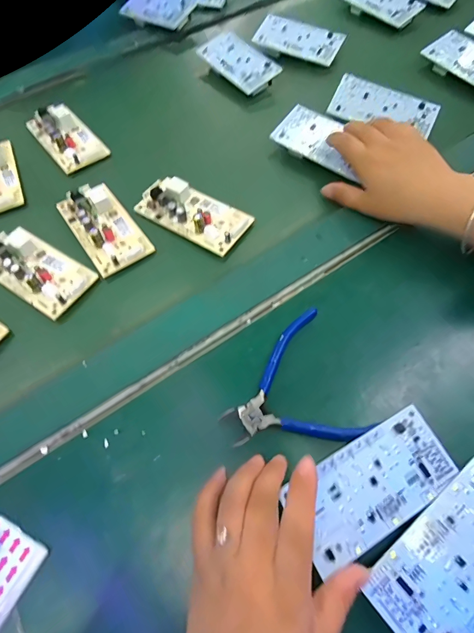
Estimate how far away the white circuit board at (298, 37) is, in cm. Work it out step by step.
Edges: (258, 27), (338, 51)
Physical size ~ 11.3 cm
Size in the image = sqrt((338 - 258)**2 + (51 - 27)**2) = 84 px
Focal length ~ 360 px
Depth = focal length * physical size / size in the image = 360 * 11.3 / 84 = 48.4 cm
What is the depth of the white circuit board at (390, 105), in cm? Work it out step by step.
Edges: (334, 92), (433, 127)
Physical size ~ 11.7 cm
Size in the image = sqrt((433 - 334)**2 + (127 - 92)**2) = 105 px
Depth = focal length * physical size / size in the image = 360 * 11.7 / 105 = 40.1 cm
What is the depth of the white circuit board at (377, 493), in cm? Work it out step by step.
Edges: (314, 565), (458, 468)
Physical size ~ 11.4 cm
Size in the image = sqrt((458 - 314)**2 + (565 - 468)**2) = 174 px
Depth = focal length * physical size / size in the image = 360 * 11.4 / 174 = 23.6 cm
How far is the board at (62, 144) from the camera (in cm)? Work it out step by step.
Edges: (40, 108), (90, 165)
Physical size ~ 9.0 cm
Size in the image = sqrt((90 - 40)**2 + (165 - 108)**2) = 76 px
Depth = focal length * physical size / size in the image = 360 * 9.0 / 76 = 42.6 cm
